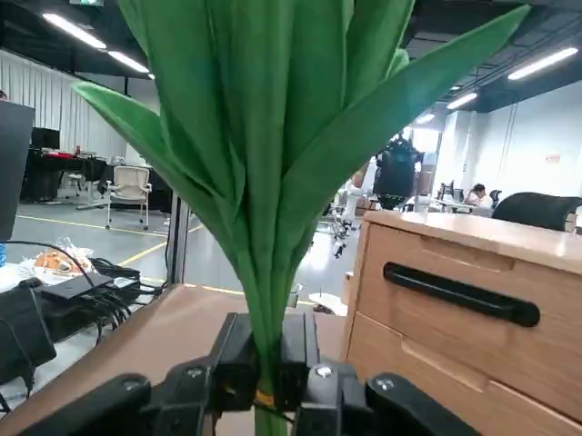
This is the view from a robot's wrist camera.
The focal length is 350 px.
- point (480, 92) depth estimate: 6.77 m
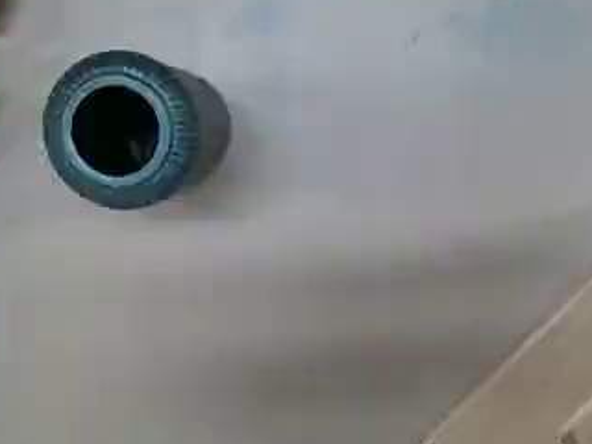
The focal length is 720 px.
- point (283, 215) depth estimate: 0.62 m
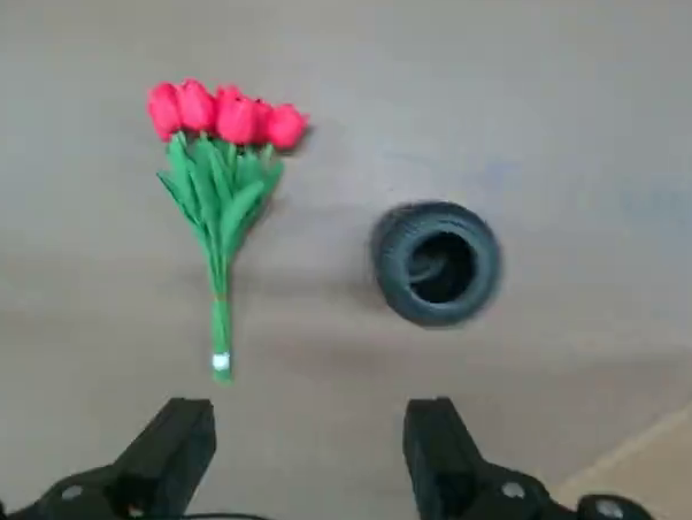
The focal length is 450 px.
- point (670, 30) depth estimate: 0.48 m
